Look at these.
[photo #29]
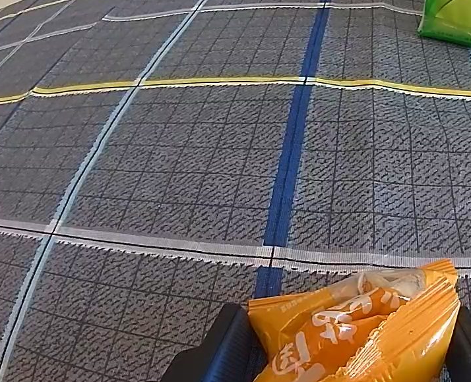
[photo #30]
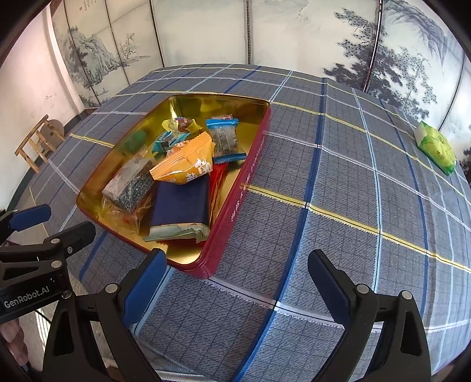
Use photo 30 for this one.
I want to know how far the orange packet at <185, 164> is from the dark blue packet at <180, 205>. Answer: roughly 0.038 m
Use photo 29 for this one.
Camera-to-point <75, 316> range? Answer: roughly 0.142 m
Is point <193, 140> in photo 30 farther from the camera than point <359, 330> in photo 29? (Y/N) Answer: Y
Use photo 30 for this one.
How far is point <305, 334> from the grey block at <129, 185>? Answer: roughly 0.211 m
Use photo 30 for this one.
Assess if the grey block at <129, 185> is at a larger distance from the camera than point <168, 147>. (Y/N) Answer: N
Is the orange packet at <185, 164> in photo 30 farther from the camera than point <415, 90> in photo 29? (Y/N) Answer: N
